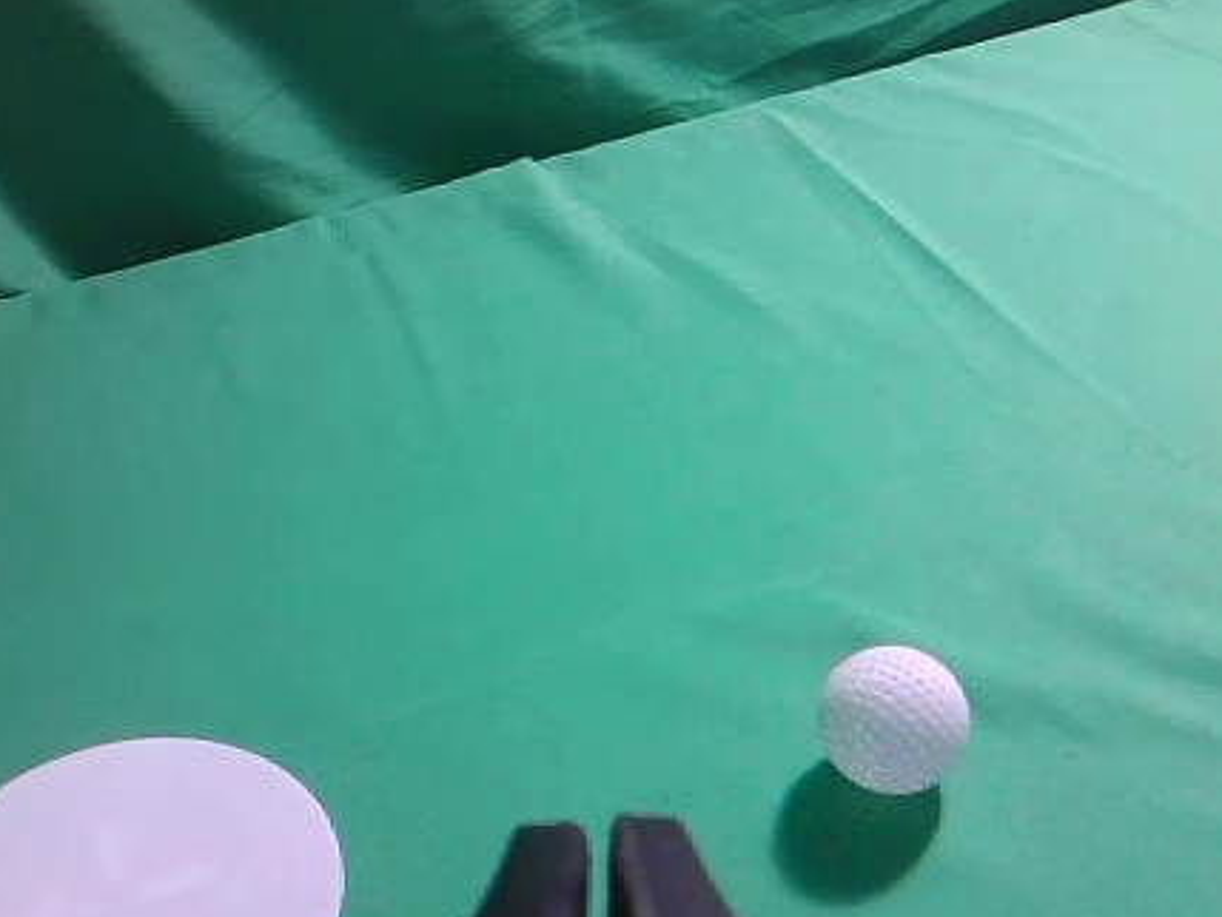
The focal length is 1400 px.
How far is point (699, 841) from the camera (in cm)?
38.8
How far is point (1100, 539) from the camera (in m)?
0.461
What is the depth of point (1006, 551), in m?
0.462
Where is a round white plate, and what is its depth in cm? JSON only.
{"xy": [126, 912], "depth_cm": 38.7}
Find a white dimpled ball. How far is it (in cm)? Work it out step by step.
Location: (893, 713)
Endpoints: (821, 720), (969, 720)
Size in the image = 969 - 821 = 148 px
True size ≈ 3.8 cm
Depth = focal length * true size / size in the image = 1400 * 3.8 / 148 = 35.9 cm
